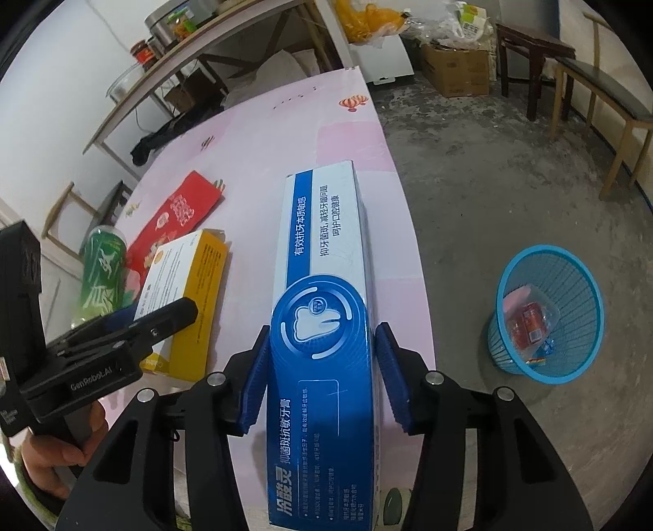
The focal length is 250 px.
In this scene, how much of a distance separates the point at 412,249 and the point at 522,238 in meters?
0.649

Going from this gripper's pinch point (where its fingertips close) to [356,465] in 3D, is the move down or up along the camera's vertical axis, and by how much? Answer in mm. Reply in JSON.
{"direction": "down", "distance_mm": 38}

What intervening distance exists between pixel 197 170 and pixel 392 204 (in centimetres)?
33.0

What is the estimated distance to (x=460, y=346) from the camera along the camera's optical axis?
0.506m

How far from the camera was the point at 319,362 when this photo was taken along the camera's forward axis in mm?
97

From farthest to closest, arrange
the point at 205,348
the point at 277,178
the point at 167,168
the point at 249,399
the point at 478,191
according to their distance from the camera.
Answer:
the point at 478,191 → the point at 167,168 → the point at 277,178 → the point at 205,348 → the point at 249,399

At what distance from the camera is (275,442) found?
3.27 inches

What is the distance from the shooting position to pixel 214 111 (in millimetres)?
948

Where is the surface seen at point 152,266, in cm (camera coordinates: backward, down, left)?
(-18.8, -0.3, 15.2)

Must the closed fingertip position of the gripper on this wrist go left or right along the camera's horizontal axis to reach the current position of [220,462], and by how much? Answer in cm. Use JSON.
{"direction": "left", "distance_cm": 2.7}

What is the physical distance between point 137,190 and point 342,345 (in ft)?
2.149

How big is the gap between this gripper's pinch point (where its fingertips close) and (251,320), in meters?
0.066

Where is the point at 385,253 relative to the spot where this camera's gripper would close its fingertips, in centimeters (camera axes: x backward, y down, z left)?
(-3.0, -4.8, -4.0)

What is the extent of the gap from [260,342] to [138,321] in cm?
7.9

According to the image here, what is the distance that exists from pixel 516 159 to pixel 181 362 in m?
1.079

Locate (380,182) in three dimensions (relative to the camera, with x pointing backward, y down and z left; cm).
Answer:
(-19.1, -7.0, -4.7)

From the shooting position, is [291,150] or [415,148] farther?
[415,148]

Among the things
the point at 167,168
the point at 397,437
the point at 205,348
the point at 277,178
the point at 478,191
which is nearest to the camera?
the point at 397,437

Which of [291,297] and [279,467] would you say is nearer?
[279,467]

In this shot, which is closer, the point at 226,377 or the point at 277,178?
the point at 226,377

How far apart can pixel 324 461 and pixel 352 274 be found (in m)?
0.081

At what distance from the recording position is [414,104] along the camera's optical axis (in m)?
1.007

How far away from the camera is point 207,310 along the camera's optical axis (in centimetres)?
17.2

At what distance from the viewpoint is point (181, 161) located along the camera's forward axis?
0.425m

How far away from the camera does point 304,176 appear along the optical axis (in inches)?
6.05

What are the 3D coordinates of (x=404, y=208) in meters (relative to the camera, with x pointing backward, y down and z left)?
(-0.172, -0.044, -0.059)

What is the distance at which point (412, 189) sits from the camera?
764 millimetres
